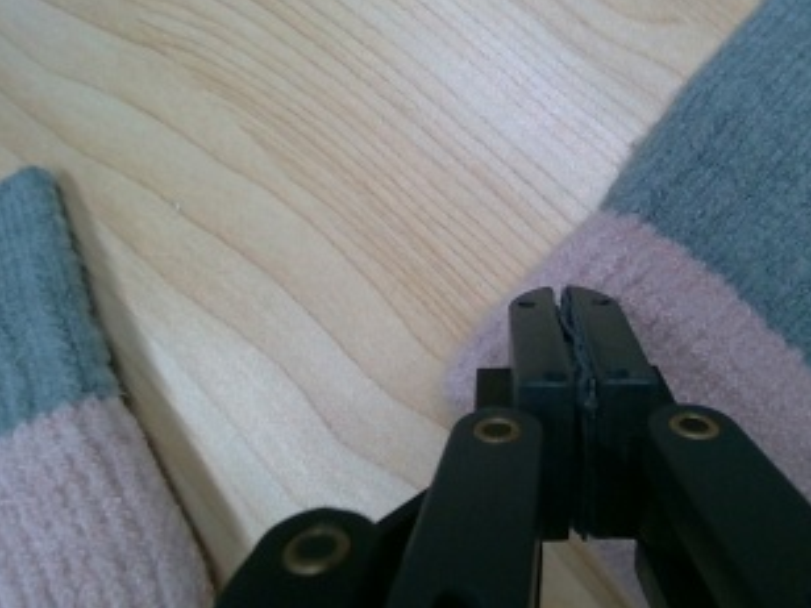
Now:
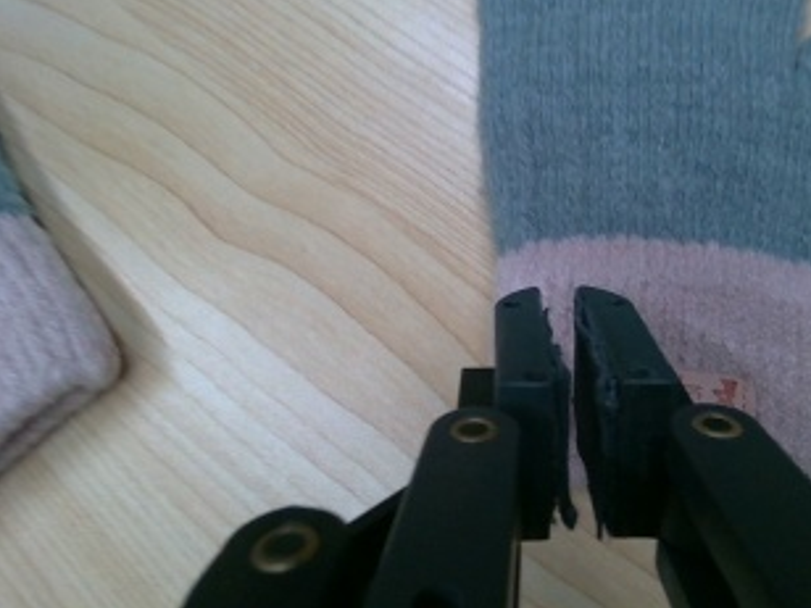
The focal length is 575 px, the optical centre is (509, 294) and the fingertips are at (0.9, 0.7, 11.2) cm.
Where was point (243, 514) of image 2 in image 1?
out of view
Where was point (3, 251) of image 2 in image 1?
[87, 454]
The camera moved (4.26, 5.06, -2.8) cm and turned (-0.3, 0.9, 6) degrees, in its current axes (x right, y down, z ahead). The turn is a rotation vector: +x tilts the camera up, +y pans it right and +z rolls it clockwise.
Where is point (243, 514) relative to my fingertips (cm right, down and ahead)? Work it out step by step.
Same point in image 1: out of view, so can't triangulate
Depth by eye ≈ 13.7 cm
Right of the camera = (x - centre x) * depth / focal length = (243 - 509) * 13.7 / 575 = -6.3 cm
Down from the camera = (y - centre y) * depth / focal length = (514 - 294) * 13.7 / 575 = 5.2 cm
Offset = (right, down, depth) - fingertips = (-6.3, 5.2, 13.7) - (0.9, 0.7, 11.2) = (-7.2, 4.5, 2.5) cm
Is that point where the fingertips would close? no
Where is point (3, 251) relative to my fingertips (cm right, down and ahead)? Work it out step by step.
Same point in image 1: (87, 454)
Lens distortion: small
Corrected for the turn = (87, 454) rotated by (0.3, -0.9, -6) degrees = (93, 497)
Shift in y = 497 - 251 = 246 px
Pixels from centre = 497 - 294 = 203 px
Depth = (focal length * move down - pixels from centre * move ahead) / shift = (575 * 5.06 - 203 * (-2.8)) / 246 = (2909.5 - (-568.4)) / 246 = 3477.9 / 246 = 14.1 cm
Right of the camera ≈ -12.6 cm
Down from the camera ≈ -1.1 cm
Offset = (right, down, depth) - fingertips = (-12.6, -1.1, 14.1) - (0.9, 0.7, 11.2) = (-13.5, -1.8, 2.9) cm
Is that point where the fingertips would close? no
